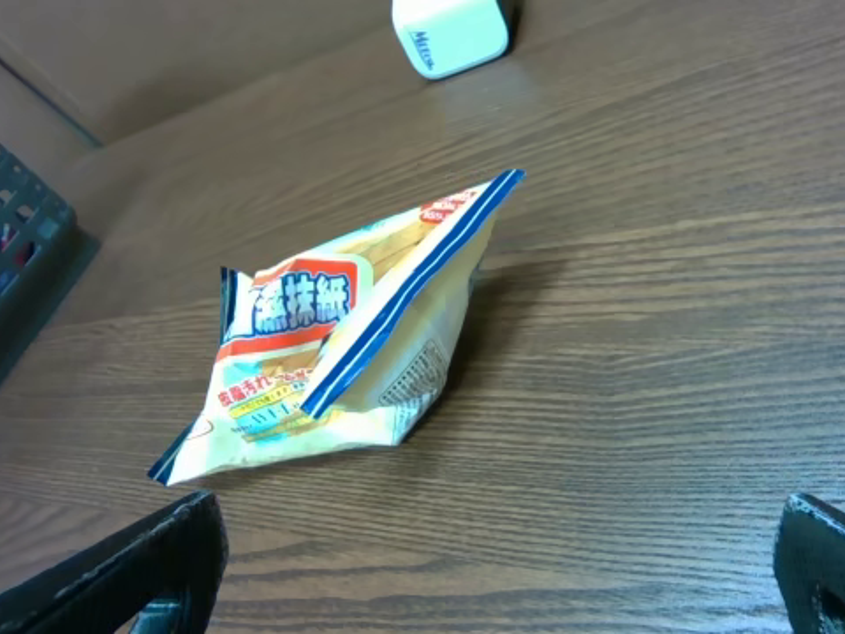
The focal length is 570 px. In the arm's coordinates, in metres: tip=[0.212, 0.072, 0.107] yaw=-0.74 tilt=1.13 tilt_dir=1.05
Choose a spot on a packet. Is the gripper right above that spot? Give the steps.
Packet: pixel (344, 319)
Spot straight below the gripper: (655, 632)
Offset right in the image ≈ -0.100 m
Offset up in the image ≈ 0.114 m
Image right, in the arm's axes = (cos(yaw), sin(yaw)) = (cos(-0.74), sin(-0.74)) = (0.738, -0.674)
Image up, in the arm's axes = (-sin(yaw), cos(yaw)) = (0.674, 0.738)
Move = offset right × image right + offset up × image up = -0.100 × (0.738, -0.674) + 0.114 × (0.674, 0.738) = (0.003, 0.152) m
Goal = tip + move = (0.212, 0.072) + (0.003, 0.152) = (0.215, 0.224) m
Distance to move = √(0.003² + 0.152²) = 0.152 m
Lined up (within 0.02 m)? 0.152 ≥ 0.02, so no
